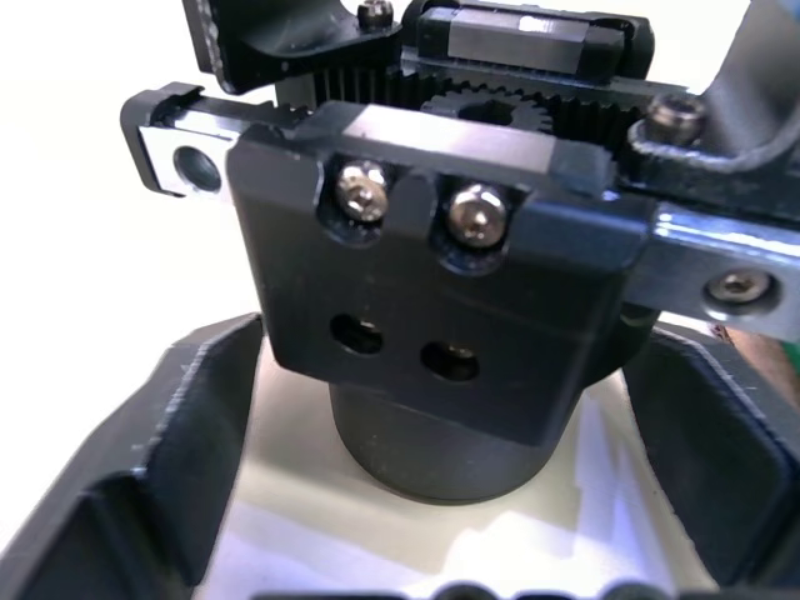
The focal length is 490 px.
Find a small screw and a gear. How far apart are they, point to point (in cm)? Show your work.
Small screw: pixel (476, 230), depth: about 4.6 cm
Gear: pixel (490, 106), depth: about 6.4 cm
Offset across the image: about 1.9 cm
Depth offset = 6.4 - 4.6 = 1.8 cm
Straight-line distance = sqrt(offset across the image^2 + depth offset^2) = sqrt(1.9^2 + 1.8^2) = 2.6 cm
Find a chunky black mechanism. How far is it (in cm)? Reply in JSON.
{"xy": [470, 196], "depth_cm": 4.4}
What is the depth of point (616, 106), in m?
0.063
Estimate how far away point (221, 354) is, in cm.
7.3
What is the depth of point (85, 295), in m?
0.116
